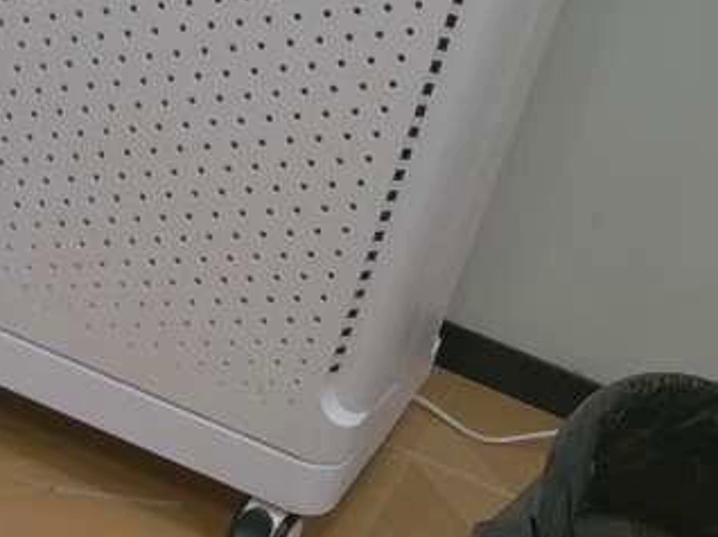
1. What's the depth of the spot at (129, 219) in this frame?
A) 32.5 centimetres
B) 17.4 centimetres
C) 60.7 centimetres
C
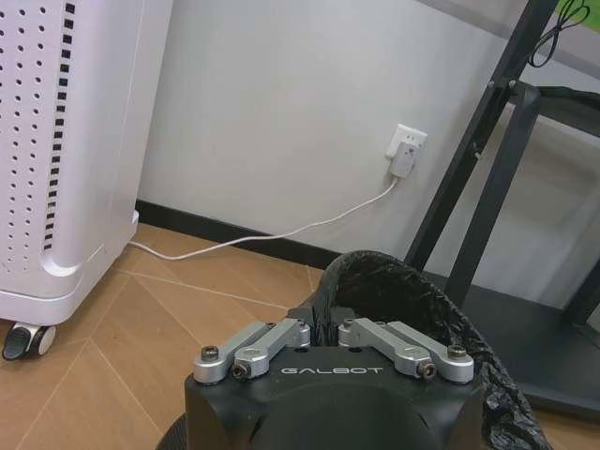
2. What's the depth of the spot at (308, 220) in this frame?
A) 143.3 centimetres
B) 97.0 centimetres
B
